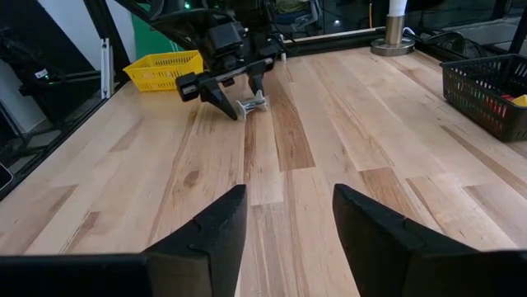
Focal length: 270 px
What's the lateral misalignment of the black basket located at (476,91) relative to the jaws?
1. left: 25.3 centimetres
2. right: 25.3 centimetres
2
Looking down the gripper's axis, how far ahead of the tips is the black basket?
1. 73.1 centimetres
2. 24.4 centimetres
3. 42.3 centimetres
2
